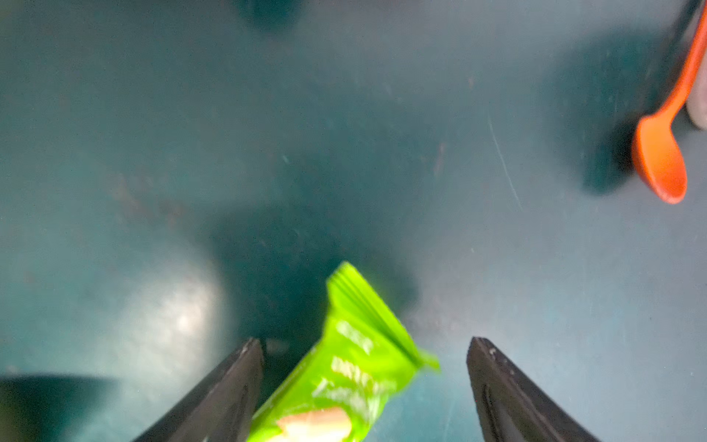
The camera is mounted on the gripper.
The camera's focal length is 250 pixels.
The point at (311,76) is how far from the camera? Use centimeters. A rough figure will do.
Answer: 9
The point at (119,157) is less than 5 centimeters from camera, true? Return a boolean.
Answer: False
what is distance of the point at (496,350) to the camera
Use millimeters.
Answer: 78
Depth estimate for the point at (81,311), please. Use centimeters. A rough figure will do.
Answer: 8
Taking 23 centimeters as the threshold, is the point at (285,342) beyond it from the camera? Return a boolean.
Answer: False
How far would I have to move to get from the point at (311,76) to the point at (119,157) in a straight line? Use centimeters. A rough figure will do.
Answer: 7
